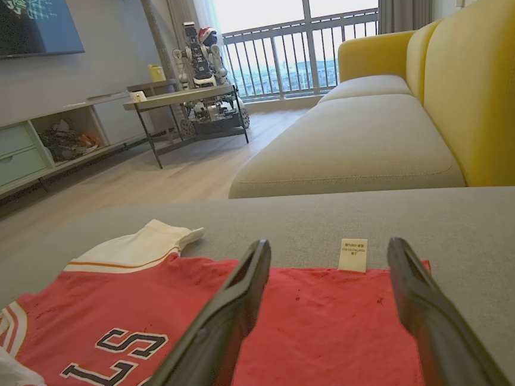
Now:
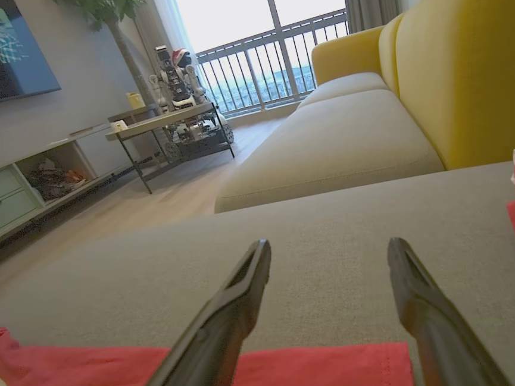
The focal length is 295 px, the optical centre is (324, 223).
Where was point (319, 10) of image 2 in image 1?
[350, 7]
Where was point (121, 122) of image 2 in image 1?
[141, 93]
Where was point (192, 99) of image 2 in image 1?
[213, 79]
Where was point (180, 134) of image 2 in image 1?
[196, 113]
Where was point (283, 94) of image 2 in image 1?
[304, 85]
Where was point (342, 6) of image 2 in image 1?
[374, 5]
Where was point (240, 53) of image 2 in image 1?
[266, 39]
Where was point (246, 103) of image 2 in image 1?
[266, 90]
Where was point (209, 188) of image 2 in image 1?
[220, 170]
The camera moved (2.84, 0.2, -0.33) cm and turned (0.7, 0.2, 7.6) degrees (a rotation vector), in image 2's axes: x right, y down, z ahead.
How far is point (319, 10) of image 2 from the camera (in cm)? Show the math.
Match in image 1: (350, 7)
Lens distortion: small
With the camera's turn undone = (350, 7) rotated by (-0.7, -0.2, -7.6) degrees = (320, 11)
Disparity in x = 320 − 319 = 1 px, too small to triangulate
Depth ≈ 343.7 cm
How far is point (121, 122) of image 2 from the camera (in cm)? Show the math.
Match in image 1: (141, 93)
Lens distortion: small
With the camera's turn undone = (141, 93) rotated by (-0.7, -0.2, -7.6) degrees = (125, 122)
Disparity in x = 125 − 121 = 4 px, too small to triangulate
Depth ≈ 203.2 cm
